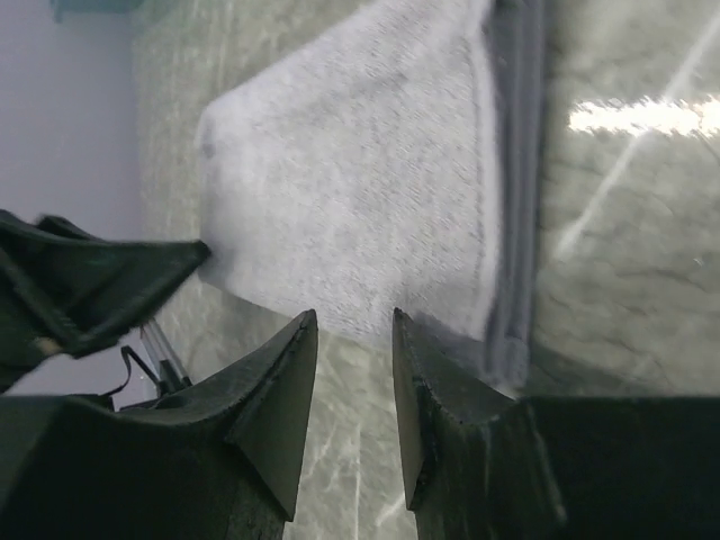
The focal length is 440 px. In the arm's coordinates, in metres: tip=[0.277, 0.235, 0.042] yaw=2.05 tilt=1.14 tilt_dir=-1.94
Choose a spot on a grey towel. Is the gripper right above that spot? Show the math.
Grey towel: pixel (351, 162)
Going straight down, the gripper lands at: (423, 311)
Gap right in the picture ≈ -0.042 m
Gap up in the picture ≈ 0.059 m
Picture right, in the arm's axes = (cos(yaw), sin(yaw)) = (cos(2.05), sin(2.05)) = (-0.461, 0.887)
Picture up, in the arm's axes = (-sin(yaw), cos(yaw)) = (-0.887, -0.461)
Move = gap right * picture right + gap up * picture up = -0.042 * (-0.461, 0.887) + 0.059 * (-0.887, -0.461) = (-0.033, -0.064) m
Target = tip + move = (0.277, 0.235) + (-0.033, -0.064) = (0.244, 0.171) m
Distance to move = sqrt((-0.033)^2 + (-0.064)^2) = 0.072 m
Lined up (within 0.02 m)? 0.072 >= 0.02, so no
